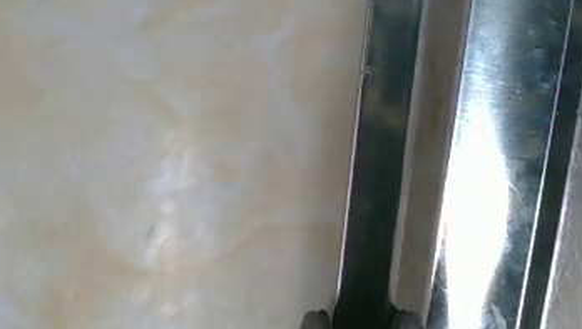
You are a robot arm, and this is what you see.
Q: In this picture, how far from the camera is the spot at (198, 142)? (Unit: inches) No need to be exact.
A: 6 inches, roughly.
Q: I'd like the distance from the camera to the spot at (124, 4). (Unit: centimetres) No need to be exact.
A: The spot at (124, 4) sits about 14 centimetres away.
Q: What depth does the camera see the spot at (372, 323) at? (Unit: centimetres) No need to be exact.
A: That's 14 centimetres.
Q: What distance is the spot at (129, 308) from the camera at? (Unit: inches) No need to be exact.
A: Approximately 6 inches.
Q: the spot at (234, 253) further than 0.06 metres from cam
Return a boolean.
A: true
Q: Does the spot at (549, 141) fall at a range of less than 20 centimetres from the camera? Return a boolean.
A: true
